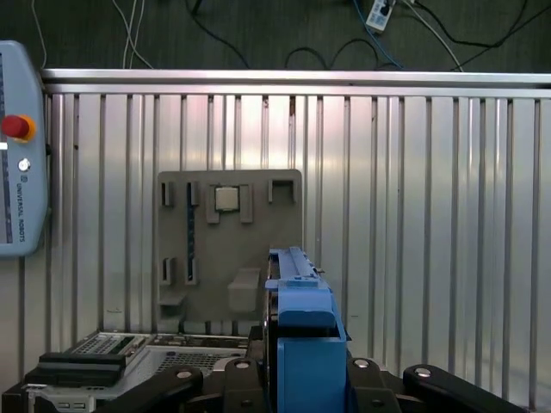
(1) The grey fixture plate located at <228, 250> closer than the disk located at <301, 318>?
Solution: no
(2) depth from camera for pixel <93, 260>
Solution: Maybe 0.503 metres.
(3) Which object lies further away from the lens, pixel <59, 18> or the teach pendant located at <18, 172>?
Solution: It would be pixel <59, 18>.
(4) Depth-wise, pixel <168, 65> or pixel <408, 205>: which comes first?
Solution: pixel <408, 205>
